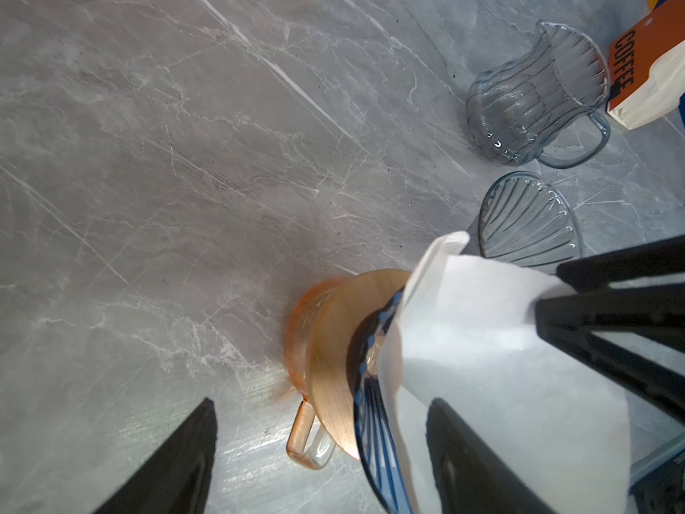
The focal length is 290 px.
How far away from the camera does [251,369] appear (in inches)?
9.11

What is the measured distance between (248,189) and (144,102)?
0.345 feet

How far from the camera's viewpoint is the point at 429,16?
35.0 cm

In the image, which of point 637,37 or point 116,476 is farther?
point 637,37

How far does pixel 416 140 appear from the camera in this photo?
12.56 inches

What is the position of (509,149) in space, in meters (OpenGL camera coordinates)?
(0.181, 0.110, -0.326)

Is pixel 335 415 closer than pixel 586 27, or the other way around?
pixel 335 415

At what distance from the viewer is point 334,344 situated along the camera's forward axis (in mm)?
154

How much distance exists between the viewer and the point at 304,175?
0.27 meters

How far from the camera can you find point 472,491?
0.07 m

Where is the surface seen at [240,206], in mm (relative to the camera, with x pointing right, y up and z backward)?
(-89, 41, -243)

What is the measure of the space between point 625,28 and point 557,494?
70.1 centimetres

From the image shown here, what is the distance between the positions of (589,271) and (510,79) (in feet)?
0.87

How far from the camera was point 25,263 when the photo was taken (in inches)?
7.32

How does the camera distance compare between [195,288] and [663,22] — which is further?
[663,22]

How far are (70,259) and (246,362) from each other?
14.5 centimetres

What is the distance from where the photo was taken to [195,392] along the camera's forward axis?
0.21 m
